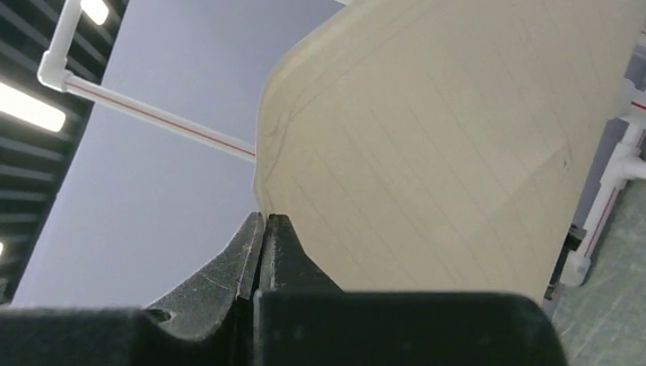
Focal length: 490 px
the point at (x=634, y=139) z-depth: 771 mm
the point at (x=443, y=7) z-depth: 170 mm
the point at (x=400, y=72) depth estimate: 165 mm
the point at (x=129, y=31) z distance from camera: 850 mm
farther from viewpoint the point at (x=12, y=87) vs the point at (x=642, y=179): the point at (x=12, y=87)
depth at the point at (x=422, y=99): 173 mm
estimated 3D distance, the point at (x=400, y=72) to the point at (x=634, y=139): 753 mm
